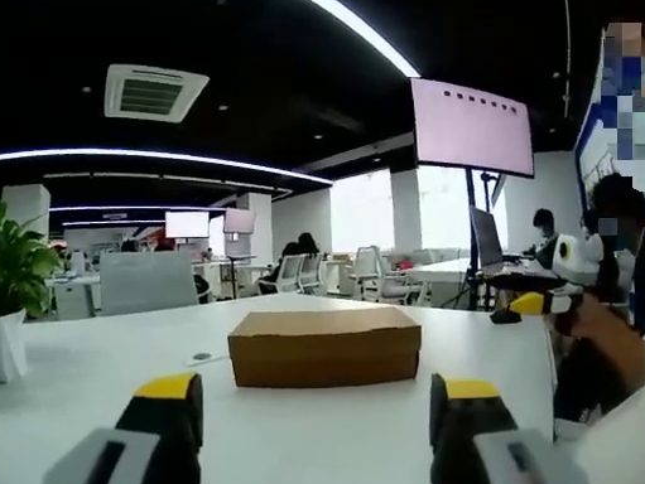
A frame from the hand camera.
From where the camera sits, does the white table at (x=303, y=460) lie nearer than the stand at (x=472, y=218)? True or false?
true
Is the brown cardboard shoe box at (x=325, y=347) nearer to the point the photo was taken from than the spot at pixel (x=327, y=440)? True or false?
false
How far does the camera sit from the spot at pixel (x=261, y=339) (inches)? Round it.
I'd estimate 14 inches.
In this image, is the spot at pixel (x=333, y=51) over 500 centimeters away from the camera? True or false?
false
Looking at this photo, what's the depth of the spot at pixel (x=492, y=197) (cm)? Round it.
159 centimeters.
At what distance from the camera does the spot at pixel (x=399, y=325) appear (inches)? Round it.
Roughly 15 inches.
